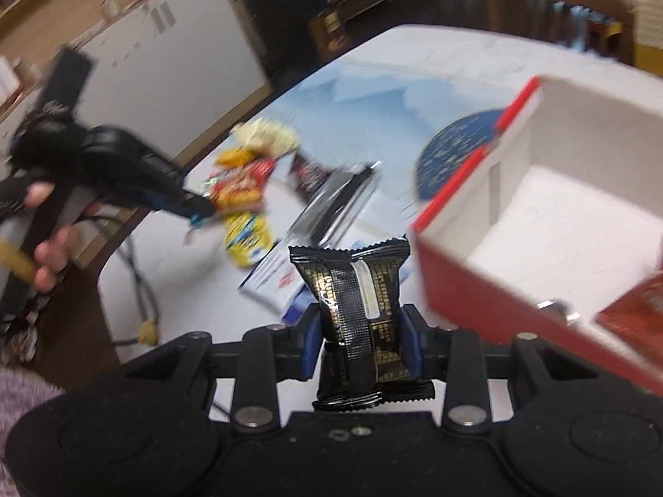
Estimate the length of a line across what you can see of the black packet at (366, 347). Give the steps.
Real size ≈ 5.9 cm
Edge pixels: (351, 250), (375, 405)
Apparent size = √((375 − 351)² + (405 − 250)²) = 157 px
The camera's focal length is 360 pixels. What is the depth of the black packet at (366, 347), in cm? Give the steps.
Depth = focal length × real size / apparent size = 360 × 5.9 / 157 = 13.5 cm
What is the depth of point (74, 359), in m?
1.290
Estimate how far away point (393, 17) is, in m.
2.658
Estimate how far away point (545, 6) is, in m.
2.384
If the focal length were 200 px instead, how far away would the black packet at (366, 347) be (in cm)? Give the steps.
Depth = focal length × real size / apparent size = 200 × 5.9 / 157 = 7.5 cm
